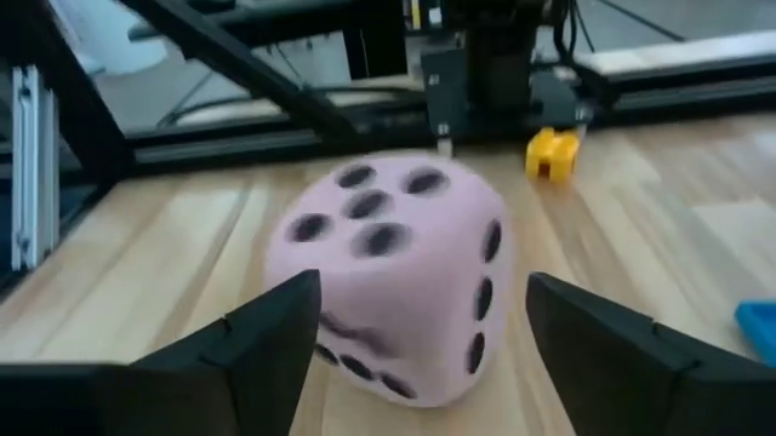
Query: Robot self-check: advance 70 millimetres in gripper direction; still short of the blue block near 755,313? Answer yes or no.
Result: no
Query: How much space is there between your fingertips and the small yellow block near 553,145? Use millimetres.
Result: 216 millimetres
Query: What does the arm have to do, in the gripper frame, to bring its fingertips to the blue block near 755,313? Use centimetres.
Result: right by 15.0 centimetres, down by 4.3 centimetres, forward by 5.1 centimetres
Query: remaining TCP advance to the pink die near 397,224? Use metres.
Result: 0.024 metres
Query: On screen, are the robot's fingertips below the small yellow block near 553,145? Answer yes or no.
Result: yes
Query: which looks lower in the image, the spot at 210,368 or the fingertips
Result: the spot at 210,368
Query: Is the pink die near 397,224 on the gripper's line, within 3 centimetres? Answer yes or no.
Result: yes
